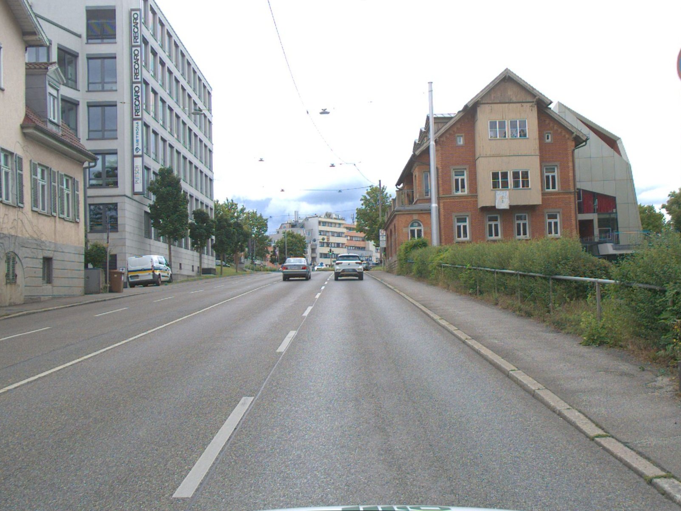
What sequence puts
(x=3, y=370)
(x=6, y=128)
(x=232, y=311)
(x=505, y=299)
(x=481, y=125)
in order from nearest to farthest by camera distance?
(x=3, y=370) < (x=505, y=299) < (x=232, y=311) < (x=6, y=128) < (x=481, y=125)

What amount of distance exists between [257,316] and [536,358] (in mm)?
9181

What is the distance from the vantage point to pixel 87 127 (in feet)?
167

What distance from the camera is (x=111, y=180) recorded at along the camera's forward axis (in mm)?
50945

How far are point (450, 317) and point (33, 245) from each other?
17.7m

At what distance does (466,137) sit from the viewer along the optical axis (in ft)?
166

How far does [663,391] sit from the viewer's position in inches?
273

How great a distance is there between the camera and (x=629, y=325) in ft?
32.7

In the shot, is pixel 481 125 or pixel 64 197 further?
pixel 481 125

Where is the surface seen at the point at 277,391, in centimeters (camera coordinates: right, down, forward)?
(-70, 145, 772)

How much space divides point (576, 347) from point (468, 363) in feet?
6.12

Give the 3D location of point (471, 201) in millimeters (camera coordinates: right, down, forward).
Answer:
(9720, -3810, 50486)

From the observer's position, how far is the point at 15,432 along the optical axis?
20.4 ft

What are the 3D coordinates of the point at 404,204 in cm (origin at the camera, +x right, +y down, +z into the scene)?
(585, -444, 6243)

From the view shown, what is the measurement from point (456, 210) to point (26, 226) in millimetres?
32135

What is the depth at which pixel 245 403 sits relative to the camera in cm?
707

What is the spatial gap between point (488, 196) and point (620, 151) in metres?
18.5

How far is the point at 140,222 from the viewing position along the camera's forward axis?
54.1 meters

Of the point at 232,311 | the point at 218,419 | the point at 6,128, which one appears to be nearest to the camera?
the point at 218,419

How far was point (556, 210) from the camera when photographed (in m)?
50.4

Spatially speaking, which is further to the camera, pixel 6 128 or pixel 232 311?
pixel 6 128

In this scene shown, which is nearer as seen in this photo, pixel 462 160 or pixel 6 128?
pixel 6 128

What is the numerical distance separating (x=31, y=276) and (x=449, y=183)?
105 ft
